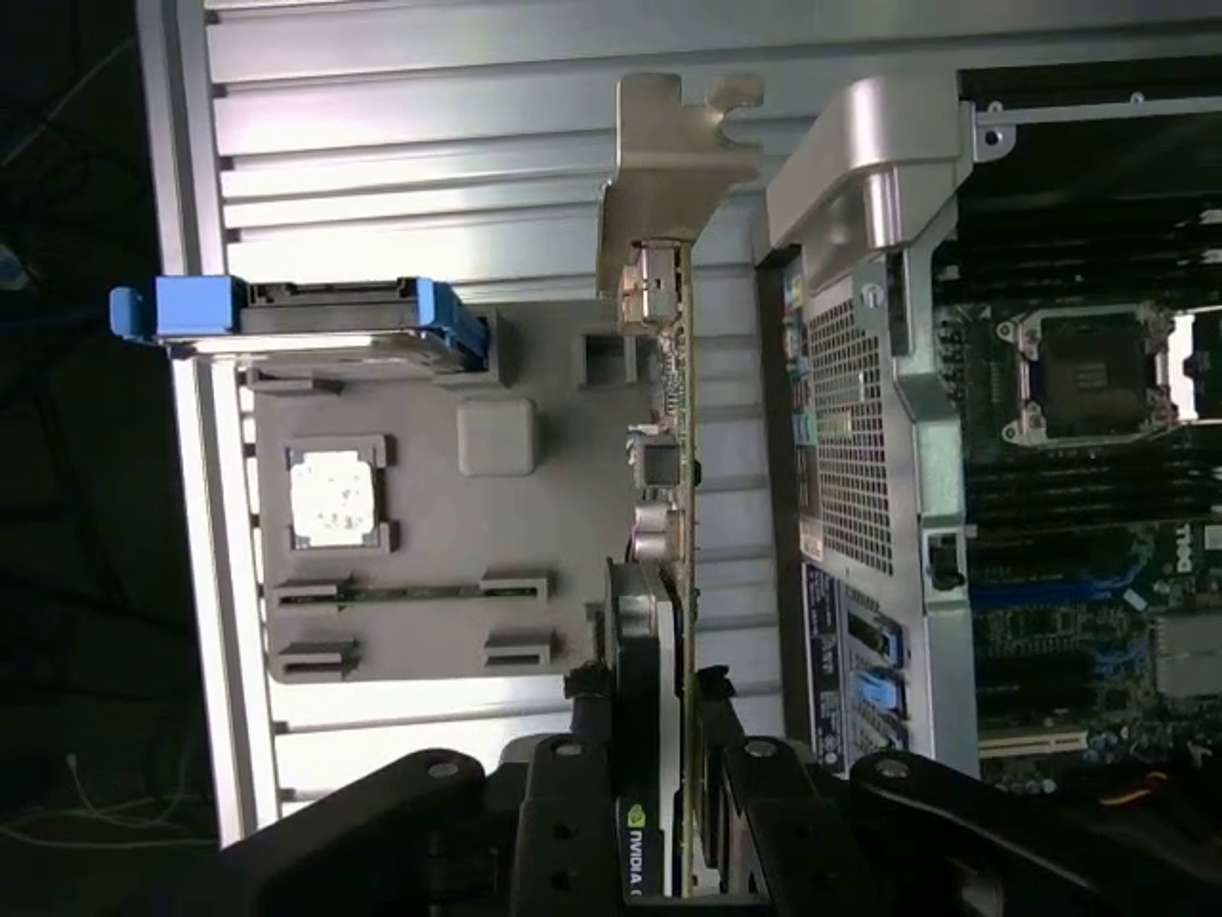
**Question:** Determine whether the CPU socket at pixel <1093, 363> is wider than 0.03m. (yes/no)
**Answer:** Yes

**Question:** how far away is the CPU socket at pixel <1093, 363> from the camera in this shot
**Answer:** Around 0.407m

